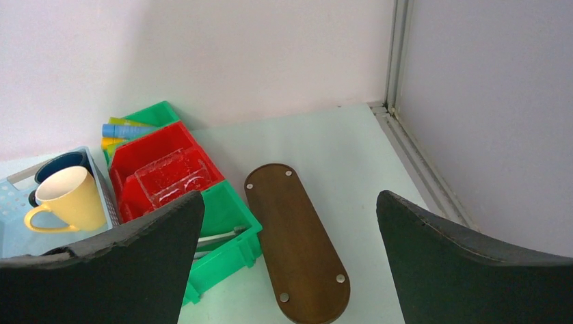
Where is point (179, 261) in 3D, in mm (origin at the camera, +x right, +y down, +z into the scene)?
(-43, 40, 119)

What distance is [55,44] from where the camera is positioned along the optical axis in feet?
2.03

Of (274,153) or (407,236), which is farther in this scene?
(274,153)

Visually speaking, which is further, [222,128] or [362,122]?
[222,128]

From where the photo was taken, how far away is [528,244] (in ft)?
1.26

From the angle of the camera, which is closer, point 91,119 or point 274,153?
point 274,153

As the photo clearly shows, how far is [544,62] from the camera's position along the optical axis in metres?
0.32

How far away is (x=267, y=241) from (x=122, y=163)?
1.192 ft

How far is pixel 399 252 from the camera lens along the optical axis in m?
0.12

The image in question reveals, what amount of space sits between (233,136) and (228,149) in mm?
50

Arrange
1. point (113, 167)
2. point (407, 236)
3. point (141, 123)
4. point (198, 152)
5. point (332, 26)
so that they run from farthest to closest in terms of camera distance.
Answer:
point (141, 123)
point (332, 26)
point (113, 167)
point (198, 152)
point (407, 236)

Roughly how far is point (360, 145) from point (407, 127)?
16.1cm

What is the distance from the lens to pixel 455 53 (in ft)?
1.57

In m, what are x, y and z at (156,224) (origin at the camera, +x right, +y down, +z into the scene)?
(-0.044, 0.021, 0.100)

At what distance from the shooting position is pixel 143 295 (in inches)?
3.55

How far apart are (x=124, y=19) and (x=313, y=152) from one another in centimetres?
47.5

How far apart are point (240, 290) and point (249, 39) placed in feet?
1.68

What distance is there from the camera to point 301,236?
46.0cm

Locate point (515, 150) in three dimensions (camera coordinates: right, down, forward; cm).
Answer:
(30.4, -1.6, 38.3)

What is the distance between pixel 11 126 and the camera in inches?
28.64

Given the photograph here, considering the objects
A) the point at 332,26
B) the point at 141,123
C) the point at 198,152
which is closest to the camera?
the point at 198,152

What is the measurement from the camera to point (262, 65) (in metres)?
0.69
